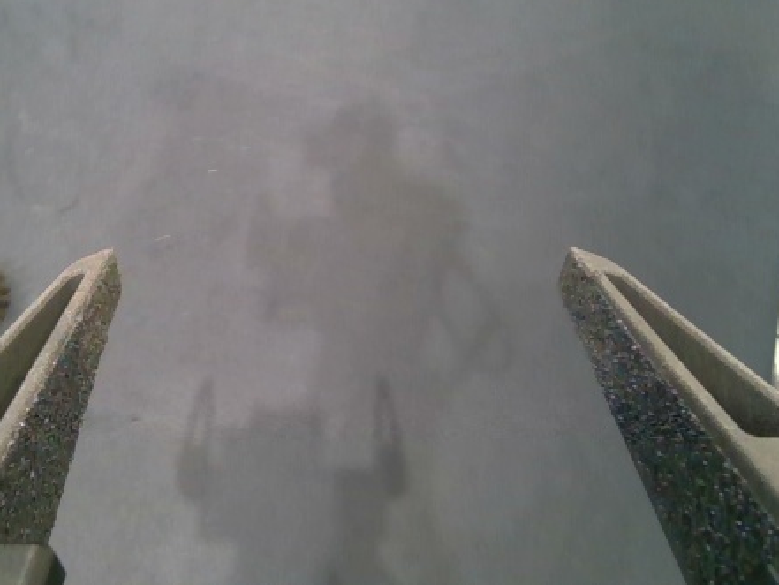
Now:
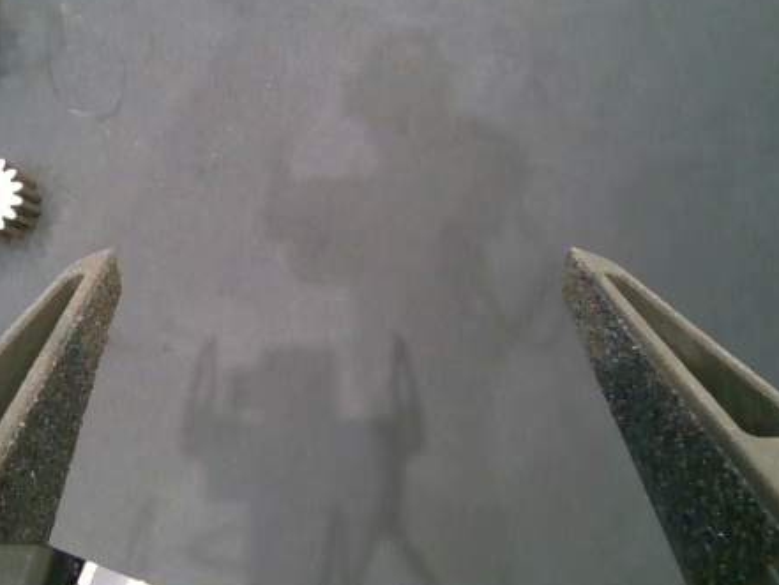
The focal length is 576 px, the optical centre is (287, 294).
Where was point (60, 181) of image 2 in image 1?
[26, 272]
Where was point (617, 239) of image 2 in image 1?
[537, 281]
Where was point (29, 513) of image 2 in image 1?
on the gripper
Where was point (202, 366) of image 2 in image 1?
[170, 433]
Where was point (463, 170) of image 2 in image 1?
[394, 231]
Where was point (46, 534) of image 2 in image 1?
on the gripper
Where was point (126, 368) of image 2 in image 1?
[98, 442]
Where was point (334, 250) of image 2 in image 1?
[284, 313]
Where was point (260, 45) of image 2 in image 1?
[202, 135]
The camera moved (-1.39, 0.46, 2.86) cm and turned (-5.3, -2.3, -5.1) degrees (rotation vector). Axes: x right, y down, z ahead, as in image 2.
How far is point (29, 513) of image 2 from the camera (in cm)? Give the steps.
Same point in image 1: it moves with the camera, so can't triangulate
Depth ≈ 8.3 cm
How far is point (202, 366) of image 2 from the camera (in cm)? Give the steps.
Same point in image 1: (170, 433)
Lens distortion: small
Corrected for the turn = (170, 433) rotated by (5.3, 2.3, 5.1) degrees = (186, 367)
Shift in x = 186 − 202 = -16 px
Pixels from centre = 186 − 287 = -101 px
Depth = (focal length × move right − pixels from centre × move ahead) / shift = (576 × (-1.39) − (-101) × 2.86) / (-16) = (-800.64 − (-288.86)) / (-16) = -511.78 / (-16) = 32.0 cm
